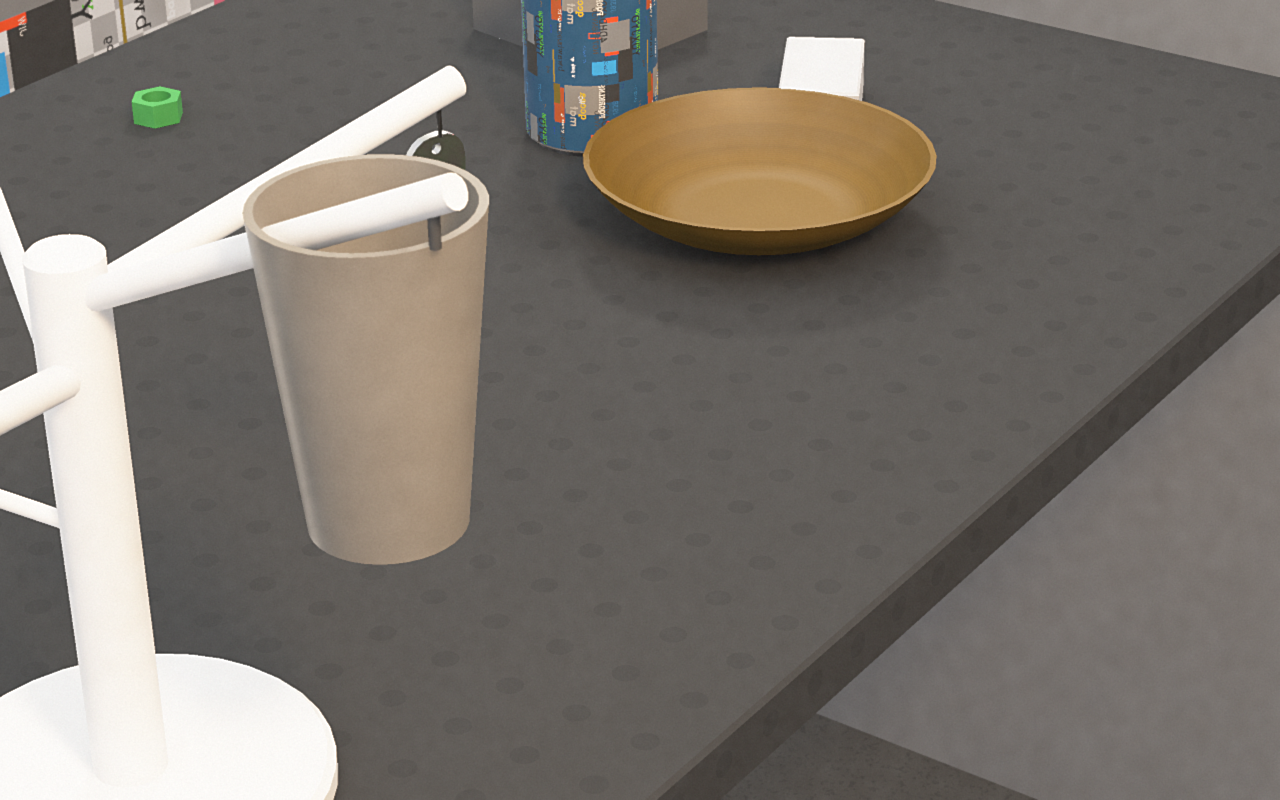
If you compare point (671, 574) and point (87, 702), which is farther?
point (671, 574)

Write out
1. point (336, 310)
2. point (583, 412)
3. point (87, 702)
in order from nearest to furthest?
point (336, 310), point (87, 702), point (583, 412)

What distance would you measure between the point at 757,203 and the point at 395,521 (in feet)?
2.01

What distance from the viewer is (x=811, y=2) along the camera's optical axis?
1687mm

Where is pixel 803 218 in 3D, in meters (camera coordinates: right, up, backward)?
(0.085, 0.094, -1.401)

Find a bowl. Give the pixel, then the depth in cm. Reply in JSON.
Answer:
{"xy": [759, 168], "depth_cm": 145.5}

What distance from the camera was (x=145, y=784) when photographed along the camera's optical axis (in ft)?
3.18

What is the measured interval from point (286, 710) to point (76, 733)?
77 mm

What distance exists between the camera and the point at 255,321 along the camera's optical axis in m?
1.32

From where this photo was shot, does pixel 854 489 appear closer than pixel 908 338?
Yes

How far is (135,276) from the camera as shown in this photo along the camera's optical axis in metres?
0.86

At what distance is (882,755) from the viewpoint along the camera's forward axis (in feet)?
7.37

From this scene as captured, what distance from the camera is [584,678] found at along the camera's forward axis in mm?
1047

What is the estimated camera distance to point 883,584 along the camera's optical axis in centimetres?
110.2

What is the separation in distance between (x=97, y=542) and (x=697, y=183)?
0.59m

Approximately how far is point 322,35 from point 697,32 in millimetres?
229

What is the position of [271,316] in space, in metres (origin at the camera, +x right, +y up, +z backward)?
(-0.111, 0.025, -0.814)

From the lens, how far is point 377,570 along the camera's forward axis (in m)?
1.12
